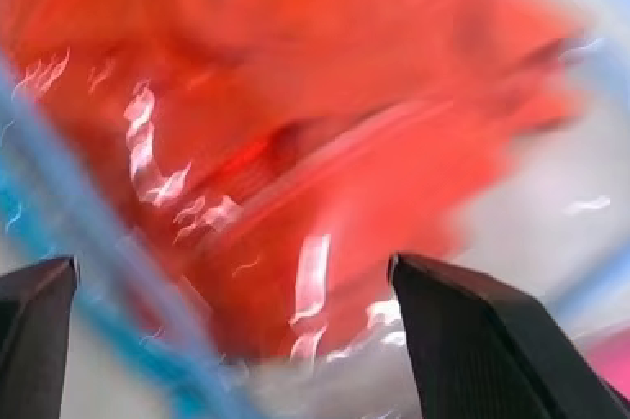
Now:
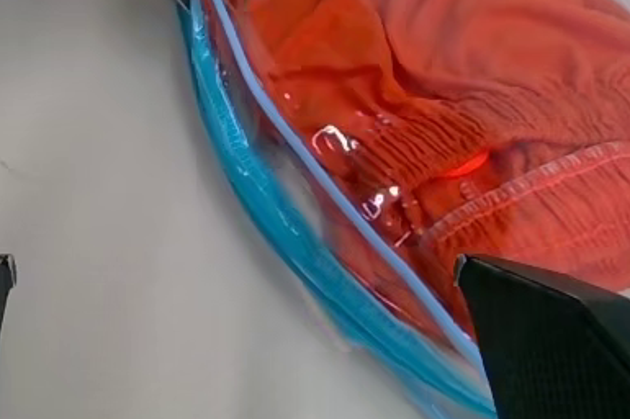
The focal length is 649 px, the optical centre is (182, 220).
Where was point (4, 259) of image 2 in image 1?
on the gripper
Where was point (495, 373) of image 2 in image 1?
on the gripper
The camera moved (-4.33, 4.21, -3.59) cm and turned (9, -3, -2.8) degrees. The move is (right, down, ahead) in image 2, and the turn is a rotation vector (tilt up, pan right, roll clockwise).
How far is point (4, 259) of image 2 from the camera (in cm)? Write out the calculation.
Same point in image 1: it moves with the camera, so can't triangulate
Estimated depth ≈ 10.1 cm
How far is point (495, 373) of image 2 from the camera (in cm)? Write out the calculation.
Same point in image 1: it moves with the camera, so can't triangulate
Estimated depth ≈ 9.2 cm
